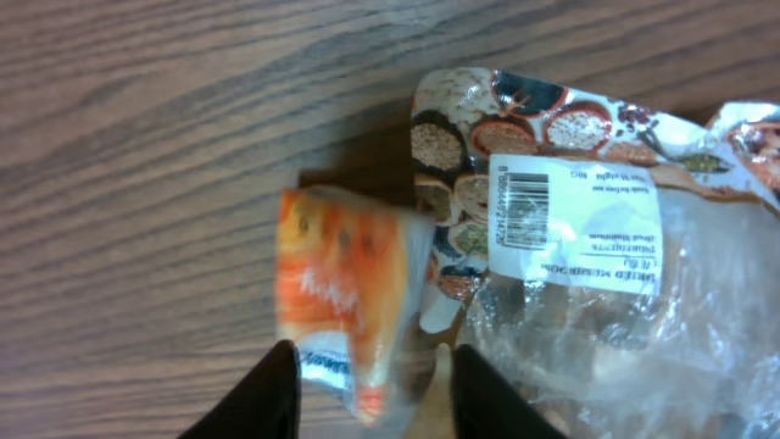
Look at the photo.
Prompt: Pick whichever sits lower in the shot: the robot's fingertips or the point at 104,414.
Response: The point at 104,414.

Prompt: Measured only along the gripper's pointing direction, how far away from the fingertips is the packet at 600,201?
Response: Approximately 1.5 in.

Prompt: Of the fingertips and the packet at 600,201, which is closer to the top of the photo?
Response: The packet at 600,201.

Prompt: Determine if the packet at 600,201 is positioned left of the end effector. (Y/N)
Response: N.

